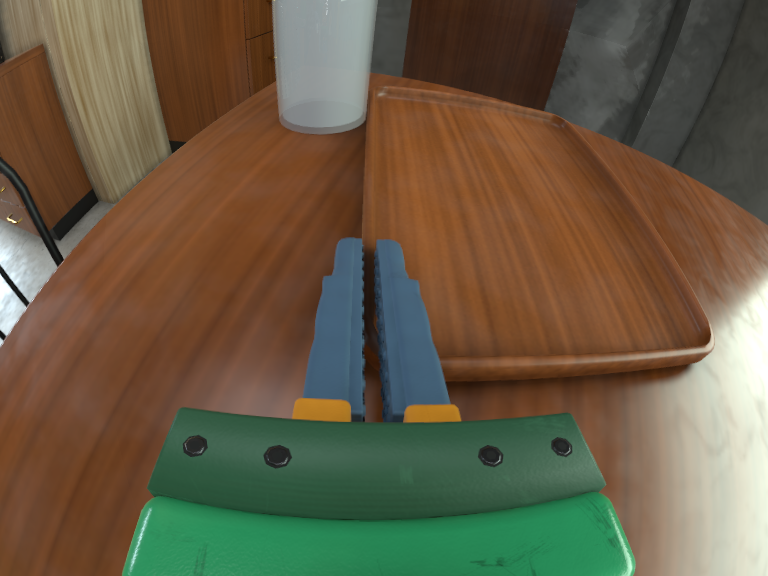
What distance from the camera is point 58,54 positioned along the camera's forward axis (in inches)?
28.38

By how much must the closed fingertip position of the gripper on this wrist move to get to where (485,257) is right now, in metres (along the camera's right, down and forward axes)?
(0.062, -0.001, 0.021)

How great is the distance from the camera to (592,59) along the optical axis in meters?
1.704

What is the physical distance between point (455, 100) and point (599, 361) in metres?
0.294

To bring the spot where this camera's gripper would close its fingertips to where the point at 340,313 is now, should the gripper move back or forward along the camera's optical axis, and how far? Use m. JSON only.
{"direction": "back", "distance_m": 0.059}

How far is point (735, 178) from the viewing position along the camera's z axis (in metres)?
1.187

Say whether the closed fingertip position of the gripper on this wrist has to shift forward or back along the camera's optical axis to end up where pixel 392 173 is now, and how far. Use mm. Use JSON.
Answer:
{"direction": "forward", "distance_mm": 64}

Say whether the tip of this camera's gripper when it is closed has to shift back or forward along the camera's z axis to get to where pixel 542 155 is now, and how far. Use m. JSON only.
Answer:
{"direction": "forward", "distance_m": 0.114}

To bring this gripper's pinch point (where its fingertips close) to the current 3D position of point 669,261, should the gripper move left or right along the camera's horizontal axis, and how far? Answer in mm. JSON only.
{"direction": "right", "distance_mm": 210}

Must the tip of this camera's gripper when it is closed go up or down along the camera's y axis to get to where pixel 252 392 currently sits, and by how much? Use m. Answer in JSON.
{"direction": "down", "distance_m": 0.058}

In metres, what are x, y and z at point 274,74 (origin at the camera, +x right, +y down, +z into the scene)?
(-0.483, -0.943, 1.335)

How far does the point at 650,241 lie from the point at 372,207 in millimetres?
209

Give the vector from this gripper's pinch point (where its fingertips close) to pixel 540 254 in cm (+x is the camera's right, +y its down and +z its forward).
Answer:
(9.9, -0.4, 2.8)

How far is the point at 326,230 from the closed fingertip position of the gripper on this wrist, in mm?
45

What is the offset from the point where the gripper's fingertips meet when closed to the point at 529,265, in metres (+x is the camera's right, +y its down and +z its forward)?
(0.088, 0.003, 0.021)

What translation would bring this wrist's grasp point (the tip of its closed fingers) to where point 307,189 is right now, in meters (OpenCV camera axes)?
(-0.043, -0.049, 0.056)

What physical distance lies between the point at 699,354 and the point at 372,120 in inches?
10.90

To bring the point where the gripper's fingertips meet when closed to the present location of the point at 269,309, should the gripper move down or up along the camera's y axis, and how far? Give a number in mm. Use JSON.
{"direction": "down", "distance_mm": 26}

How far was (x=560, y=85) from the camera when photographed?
1.920m

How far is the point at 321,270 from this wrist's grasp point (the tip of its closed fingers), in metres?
0.029
